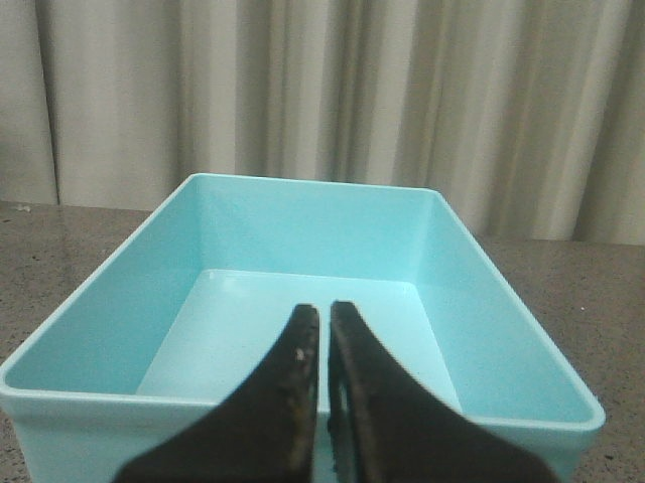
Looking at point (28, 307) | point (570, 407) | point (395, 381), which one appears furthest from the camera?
point (28, 307)

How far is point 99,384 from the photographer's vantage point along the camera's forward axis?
274 millimetres

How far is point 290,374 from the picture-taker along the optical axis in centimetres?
7.8

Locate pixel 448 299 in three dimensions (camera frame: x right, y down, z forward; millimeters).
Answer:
(99, 62, 393)

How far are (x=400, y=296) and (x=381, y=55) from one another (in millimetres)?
297

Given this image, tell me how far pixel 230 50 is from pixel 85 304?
1.310 feet

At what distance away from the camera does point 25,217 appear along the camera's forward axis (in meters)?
0.598

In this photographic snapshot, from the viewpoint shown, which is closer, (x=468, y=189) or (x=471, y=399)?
(x=471, y=399)

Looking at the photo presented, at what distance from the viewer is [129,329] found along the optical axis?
0.316m

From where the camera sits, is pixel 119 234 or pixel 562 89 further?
pixel 562 89

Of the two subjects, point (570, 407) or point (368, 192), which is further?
point (368, 192)

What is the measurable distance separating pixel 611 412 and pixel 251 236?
13.08 inches

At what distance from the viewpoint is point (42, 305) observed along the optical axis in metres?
0.425

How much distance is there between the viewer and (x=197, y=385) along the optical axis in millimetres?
339

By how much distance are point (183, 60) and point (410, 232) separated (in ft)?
1.142

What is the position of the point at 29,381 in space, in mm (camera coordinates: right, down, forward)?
(-124, 68, 213)

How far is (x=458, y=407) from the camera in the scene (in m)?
0.342

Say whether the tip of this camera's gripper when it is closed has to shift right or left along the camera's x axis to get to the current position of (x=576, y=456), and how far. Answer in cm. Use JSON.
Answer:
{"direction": "right", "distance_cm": 10.1}

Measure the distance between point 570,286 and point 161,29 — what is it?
547 mm

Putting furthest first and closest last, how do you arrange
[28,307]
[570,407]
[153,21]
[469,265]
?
[153,21]
[28,307]
[469,265]
[570,407]

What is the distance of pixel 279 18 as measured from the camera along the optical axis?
23.73 inches

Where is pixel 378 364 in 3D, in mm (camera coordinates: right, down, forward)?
(9, 24, 82)

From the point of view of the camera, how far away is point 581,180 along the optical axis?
0.659 metres

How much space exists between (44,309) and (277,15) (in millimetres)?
410

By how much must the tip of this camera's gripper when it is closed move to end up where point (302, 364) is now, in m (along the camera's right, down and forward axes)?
(-0.003, -0.009, -0.035)

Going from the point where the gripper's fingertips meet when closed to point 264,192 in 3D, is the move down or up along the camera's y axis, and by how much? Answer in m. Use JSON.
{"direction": "up", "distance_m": 0.061}

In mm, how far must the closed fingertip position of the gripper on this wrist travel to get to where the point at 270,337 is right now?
295
